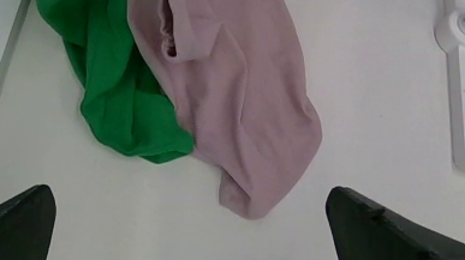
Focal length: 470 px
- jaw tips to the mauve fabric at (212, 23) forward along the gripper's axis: 30.2cm
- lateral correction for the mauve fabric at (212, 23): Right
